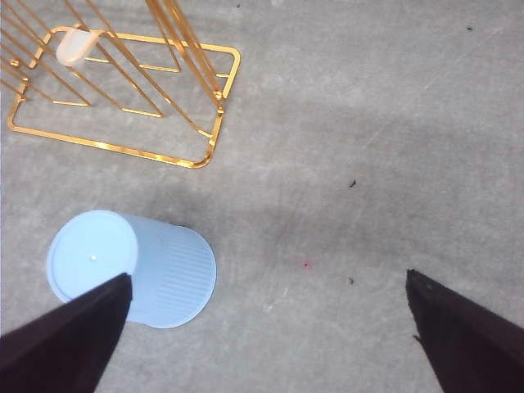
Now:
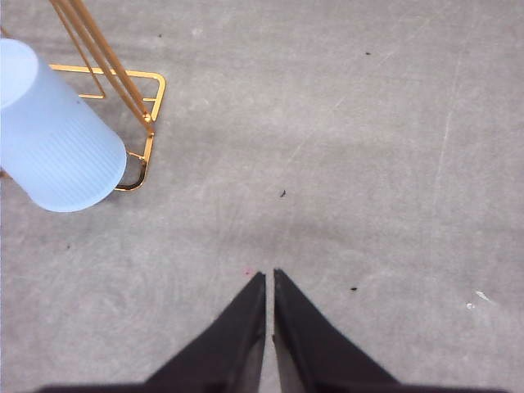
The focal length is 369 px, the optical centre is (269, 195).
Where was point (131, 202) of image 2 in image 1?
[196, 179]
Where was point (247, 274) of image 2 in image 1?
[306, 266]
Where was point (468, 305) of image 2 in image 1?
out of view
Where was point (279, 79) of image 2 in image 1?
[361, 56]
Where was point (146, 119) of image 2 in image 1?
[217, 97]
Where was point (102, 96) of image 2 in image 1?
[177, 69]
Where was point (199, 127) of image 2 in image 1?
[269, 105]
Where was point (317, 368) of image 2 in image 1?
on the gripper
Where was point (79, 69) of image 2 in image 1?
[157, 40]
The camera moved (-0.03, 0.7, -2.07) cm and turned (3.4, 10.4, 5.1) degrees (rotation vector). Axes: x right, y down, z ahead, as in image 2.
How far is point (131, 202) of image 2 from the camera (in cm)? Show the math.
Same point in image 1: (196, 179)
Lens distortion: small
With the camera's turn undone = (196, 179) rotated by (-3.4, -10.4, -5.1) degrees = (123, 211)
Shift in y = 211 - 202 = 9 px, too small to triangulate
Depth by eye ≈ 34.0 cm
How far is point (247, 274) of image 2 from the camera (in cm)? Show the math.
Same point in image 1: (306, 266)
Lens distortion: small
With the camera's turn undone = (306, 266) rotated by (-3.4, -10.4, -5.1) degrees = (246, 288)
Shift in y = 288 - 274 = 14 px
Pixels from centre = 288 - 195 = 93 px
Depth = (focal length * move down - pixels from centre * move ahead) / shift = (369 * 0.7 - 93 * (-2.07)) / 14 = (258.3 - (-192.51)) / 14 = 450.81 / 14 = 32.2 cm
